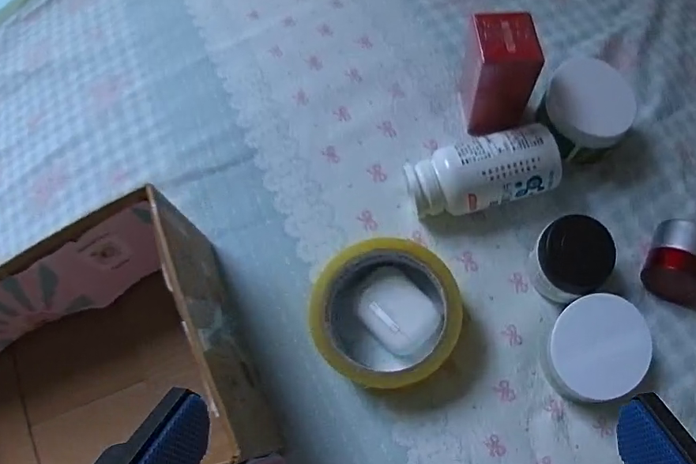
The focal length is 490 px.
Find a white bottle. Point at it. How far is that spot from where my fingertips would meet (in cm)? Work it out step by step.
Where the fingertips would meet: at (415, 383), depth ≈ 13.1 cm
White bottle: at (487, 172), depth ≈ 32.4 cm
Ahead = object depth − fingertip depth = 32.4 − 13.1 = 19.3 cm
Right of the fingertips ≈ 4.8 cm
Down from the fingertips ≈ -9.1 cm
Distance = √(ahead² + right² + down²) = √(19.3² + 4.8² + (-9.1)²) = 21.9 cm
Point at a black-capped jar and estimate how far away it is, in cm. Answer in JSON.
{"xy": [575, 257], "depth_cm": 31.1}
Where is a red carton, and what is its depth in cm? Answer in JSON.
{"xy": [504, 73], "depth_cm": 29.9}
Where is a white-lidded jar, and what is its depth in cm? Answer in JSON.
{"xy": [593, 109], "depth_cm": 33.0}
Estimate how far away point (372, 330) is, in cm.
32.8
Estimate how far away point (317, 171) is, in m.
0.369
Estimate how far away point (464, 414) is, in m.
0.317
